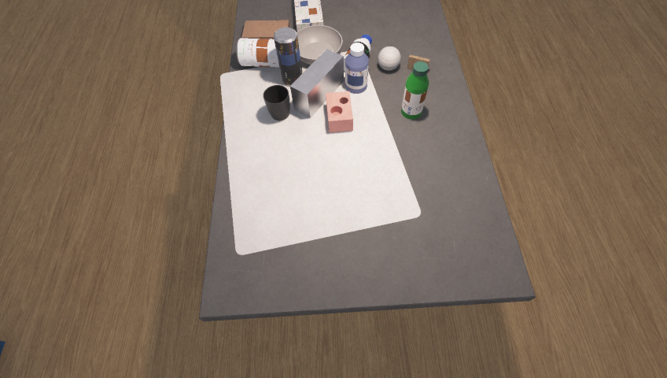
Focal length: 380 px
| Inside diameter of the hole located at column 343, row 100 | 2.0 centimeters |
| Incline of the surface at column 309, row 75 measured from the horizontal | 0° |
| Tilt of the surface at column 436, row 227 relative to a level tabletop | 0° |
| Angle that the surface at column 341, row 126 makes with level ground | 90° |
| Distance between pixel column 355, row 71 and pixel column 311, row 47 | 21.4 centimeters |
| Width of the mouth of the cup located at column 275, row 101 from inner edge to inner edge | 5.4 centimeters |
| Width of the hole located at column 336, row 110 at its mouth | 2.7 centimeters |
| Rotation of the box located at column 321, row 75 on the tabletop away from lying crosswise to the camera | 56° |
